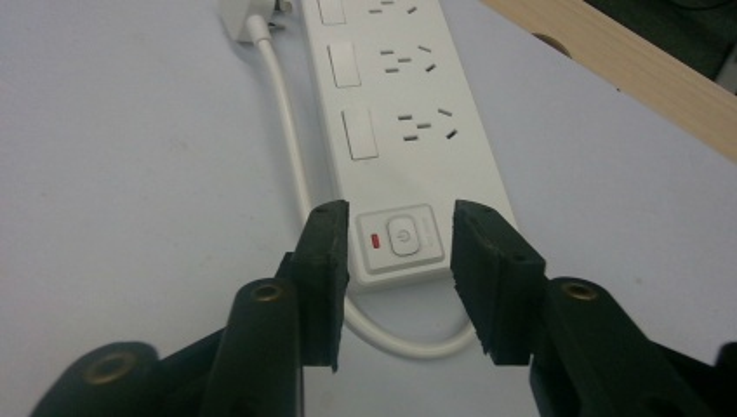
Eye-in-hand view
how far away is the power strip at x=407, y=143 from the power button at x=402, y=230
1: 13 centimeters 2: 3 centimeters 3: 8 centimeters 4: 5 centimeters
4

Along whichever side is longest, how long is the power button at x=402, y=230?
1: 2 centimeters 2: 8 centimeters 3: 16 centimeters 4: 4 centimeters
1

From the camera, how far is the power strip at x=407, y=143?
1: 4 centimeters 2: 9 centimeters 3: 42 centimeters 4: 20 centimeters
4

